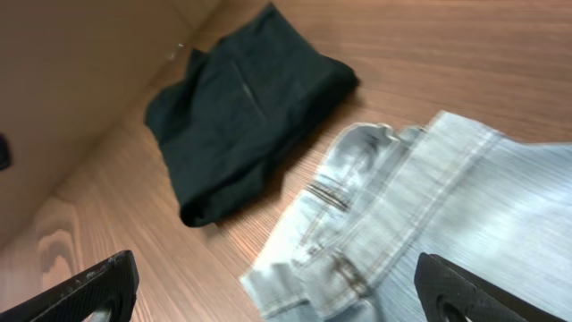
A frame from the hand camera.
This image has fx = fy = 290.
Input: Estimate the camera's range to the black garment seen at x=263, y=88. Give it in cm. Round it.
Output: 37 centimeters.
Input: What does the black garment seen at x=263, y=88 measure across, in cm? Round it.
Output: 25 centimeters.
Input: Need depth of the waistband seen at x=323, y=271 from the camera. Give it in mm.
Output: 189 millimeters.
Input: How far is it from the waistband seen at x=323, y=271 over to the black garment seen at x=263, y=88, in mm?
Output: 252 millimeters.
